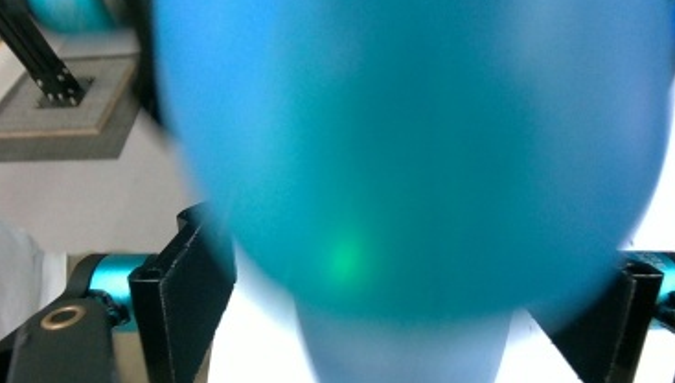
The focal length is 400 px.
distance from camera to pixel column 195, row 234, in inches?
3.2
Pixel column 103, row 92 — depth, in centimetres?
145.1
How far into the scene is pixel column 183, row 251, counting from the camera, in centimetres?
7.6
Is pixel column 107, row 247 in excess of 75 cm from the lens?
Yes.
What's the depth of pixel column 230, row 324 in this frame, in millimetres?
258
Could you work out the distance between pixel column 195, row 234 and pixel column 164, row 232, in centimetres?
109.5
